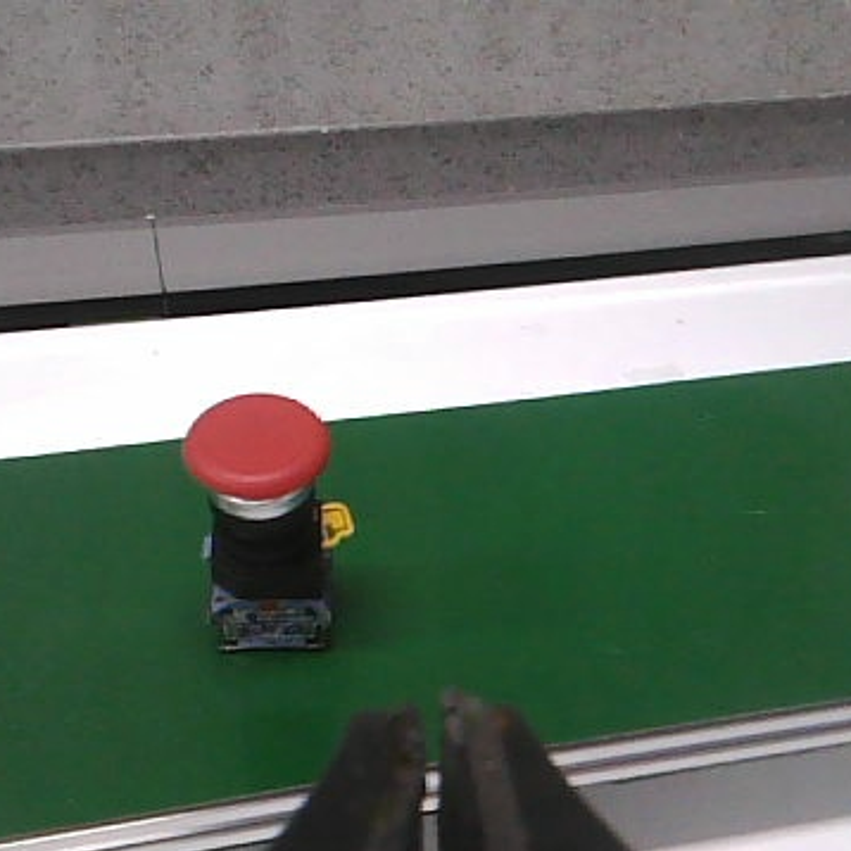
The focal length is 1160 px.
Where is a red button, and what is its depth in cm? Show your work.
Pixel: (260, 445)
Opposite edges: (184, 446), (329, 446)
Size in the image = 329 - 184 = 145 px
Physical size ~ 3.7 cm
Depth = focal length * physical size / size in the image = 1160 * 3.7 / 145 = 29.6 cm
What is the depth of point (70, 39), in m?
0.564
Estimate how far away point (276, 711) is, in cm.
33.2
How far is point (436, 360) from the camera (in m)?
0.555
